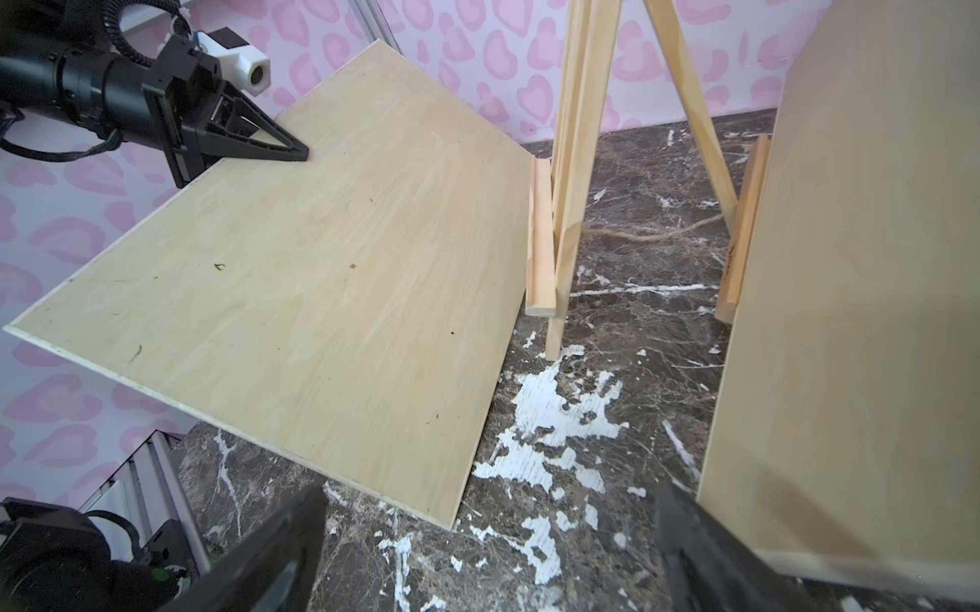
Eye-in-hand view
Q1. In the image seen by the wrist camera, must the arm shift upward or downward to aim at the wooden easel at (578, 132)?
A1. Go up to aim at the wooden easel at (578, 132).

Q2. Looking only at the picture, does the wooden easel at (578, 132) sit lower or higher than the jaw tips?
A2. The wooden easel at (578, 132) is higher in the picture.

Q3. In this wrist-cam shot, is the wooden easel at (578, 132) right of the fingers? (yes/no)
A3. Yes

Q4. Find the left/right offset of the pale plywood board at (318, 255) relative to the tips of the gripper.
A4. From here, 14.4 centimeters left.

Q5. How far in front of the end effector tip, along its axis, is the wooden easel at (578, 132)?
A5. 16.3 centimeters in the pointing direction.

